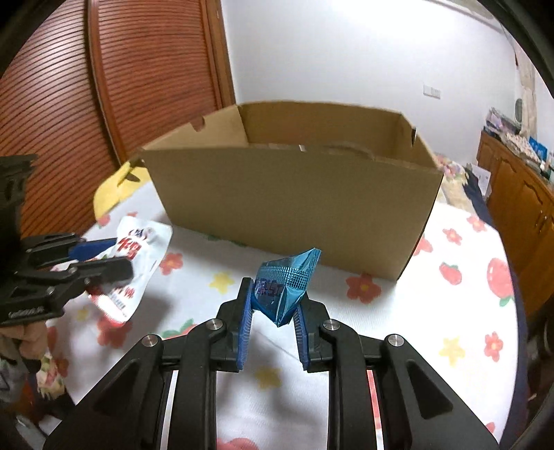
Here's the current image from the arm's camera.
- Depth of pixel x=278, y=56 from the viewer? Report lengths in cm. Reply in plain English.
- The distance between the lens and pixel x=278, y=56 is 150.1 centimeters.
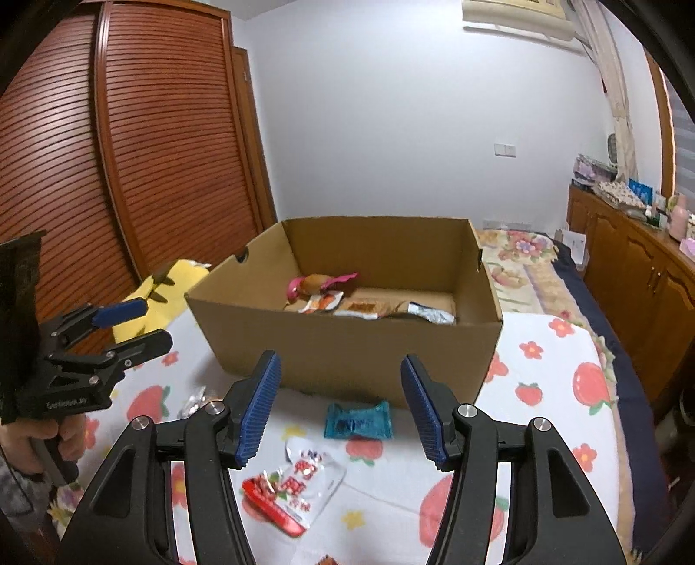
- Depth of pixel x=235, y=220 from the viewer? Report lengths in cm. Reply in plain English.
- The distance between the lens and pixel x=235, y=220 is 113.4 centimeters.
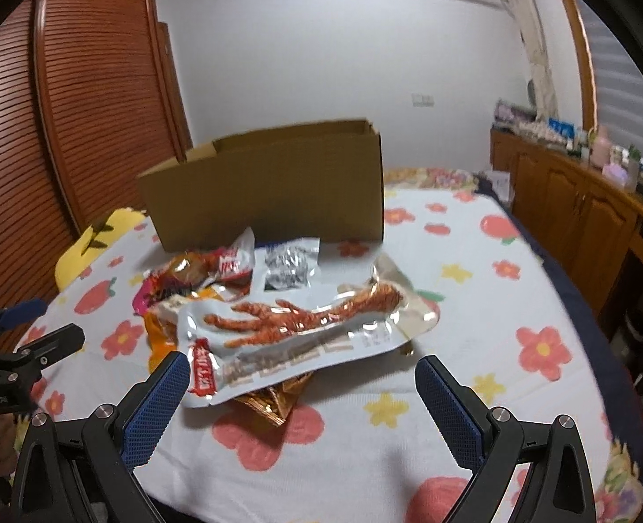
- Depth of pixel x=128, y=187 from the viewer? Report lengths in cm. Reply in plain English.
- The distance between the lens and pixel x=128, y=187 is 85.4 centimeters.
